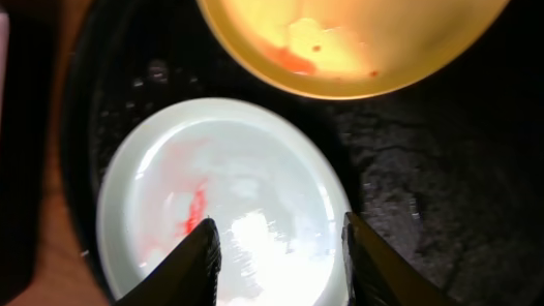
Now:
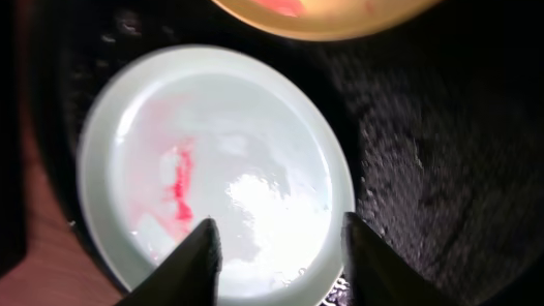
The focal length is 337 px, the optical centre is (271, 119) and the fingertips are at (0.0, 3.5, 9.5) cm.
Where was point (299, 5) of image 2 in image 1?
[312, 68]
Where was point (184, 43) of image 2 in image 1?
[208, 96]
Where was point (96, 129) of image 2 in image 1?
[119, 165]
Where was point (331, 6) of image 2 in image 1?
[341, 71]
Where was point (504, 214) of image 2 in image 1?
[492, 268]
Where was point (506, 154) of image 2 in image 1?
[493, 212]
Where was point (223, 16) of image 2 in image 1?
[244, 72]
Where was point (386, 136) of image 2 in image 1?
[385, 189]
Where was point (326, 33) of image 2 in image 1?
[334, 93]
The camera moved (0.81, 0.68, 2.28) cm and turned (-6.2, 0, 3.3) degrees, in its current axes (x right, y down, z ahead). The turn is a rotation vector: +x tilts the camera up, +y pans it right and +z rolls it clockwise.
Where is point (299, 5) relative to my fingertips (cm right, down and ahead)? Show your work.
Same point in image 1: (312, 68)
Lens distortion: small
Corrected for the turn = (312, 68) rotated by (6.2, 0, -3.3) degrees = (309, 28)
Disparity in y = 28 - 5 = 23 px
Pixels from centre = 28 - 119 = -91 px
Depth = (focal length * move down - pixels from centre * move ahead) / disparity = (337 * 0.68 - (-91) * 2.28) / 23 = (229.16 - (-207.48)) / 23 = 436.64 / 23 = 19.0 cm
Right of the camera = (x - centre x) * depth / focal length = (299 - 271) * 19.0 / 337 = 1.6 cm
Down from the camera = (y - centre y) * depth / focal length = (5 - 119) * 19.0 / 337 = -6.4 cm
From the fingertips = (right, down, depth) - fingertips = (1.6, -6.4, 19.0) - (0.0, 3.5, 9.5) = (1.6, -9.9, 9.5) cm
Between the fingers? no
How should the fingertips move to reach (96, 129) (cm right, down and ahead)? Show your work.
Same point in image 1: (119, 165)
Lens distortion: small
Corrected for the turn = (119, 165) rotated by (6.2, 0, -3.3) degrees = (122, 137)
Disparity in x = 122 - 96 = 26 px
Pixels from centre = 122 - 271 = -149 px
Depth = (focal length * move right - pixels from centre * move ahead) / disparity = (337 * 0.81 - (-149) * 2.28) / 26 = (272.97 - (-339.72)) / 26 = 612.69 / 26 = 23.6 cm
Right of the camera = (x - centre x) * depth / focal length = (96 - 271) * 23.6 / 337 = -12.3 cm
Down from the camera = (y - centre y) * depth / focal length = (129 - 119) * 23.6 / 337 = 0.7 cm
From the fingertips = (right, down, depth) - fingertips = (-12.3, 0.7, 23.6) - (0.0, 3.5, 9.5) = (-12.3, -2.8, 14.1) cm
Between the fingers? no
